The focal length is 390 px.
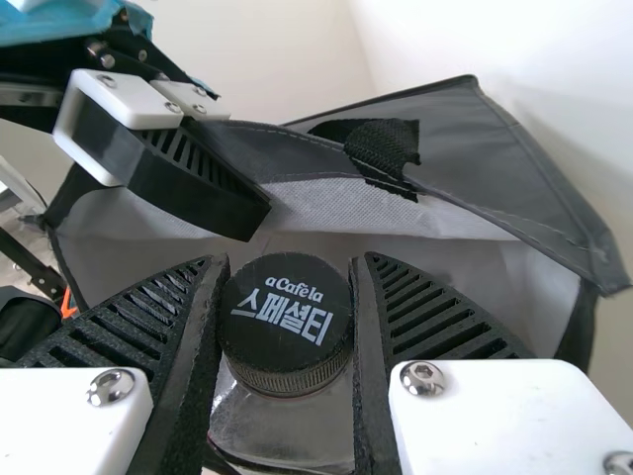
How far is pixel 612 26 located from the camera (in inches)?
12.60

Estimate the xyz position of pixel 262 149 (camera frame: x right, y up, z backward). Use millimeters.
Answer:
(-27, 42, -189)

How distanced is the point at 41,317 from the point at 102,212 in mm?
331

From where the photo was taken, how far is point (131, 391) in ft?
0.20

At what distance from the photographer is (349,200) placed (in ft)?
0.63

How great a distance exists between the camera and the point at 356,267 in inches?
4.32

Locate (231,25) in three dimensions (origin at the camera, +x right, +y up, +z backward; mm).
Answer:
(-159, 395, -719)

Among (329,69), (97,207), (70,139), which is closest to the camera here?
(70,139)

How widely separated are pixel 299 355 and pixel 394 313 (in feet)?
0.08

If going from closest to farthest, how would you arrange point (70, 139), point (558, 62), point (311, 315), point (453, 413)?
1. point (453, 413)
2. point (311, 315)
3. point (70, 139)
4. point (558, 62)

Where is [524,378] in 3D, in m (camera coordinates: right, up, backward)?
(0.034, -0.023, -0.063)

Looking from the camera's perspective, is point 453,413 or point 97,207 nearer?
point 453,413

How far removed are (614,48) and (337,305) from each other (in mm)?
379

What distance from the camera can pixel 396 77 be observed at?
0.74 m

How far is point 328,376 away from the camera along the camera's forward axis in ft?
0.33

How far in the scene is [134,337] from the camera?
0.264 feet

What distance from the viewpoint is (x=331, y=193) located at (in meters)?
0.19

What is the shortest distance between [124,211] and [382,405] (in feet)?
0.61

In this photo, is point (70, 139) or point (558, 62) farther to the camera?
point (558, 62)

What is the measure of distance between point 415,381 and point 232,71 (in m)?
0.80

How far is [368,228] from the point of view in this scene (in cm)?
19.9

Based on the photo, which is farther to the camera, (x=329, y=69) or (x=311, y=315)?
(x=329, y=69)

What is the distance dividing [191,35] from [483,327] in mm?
787
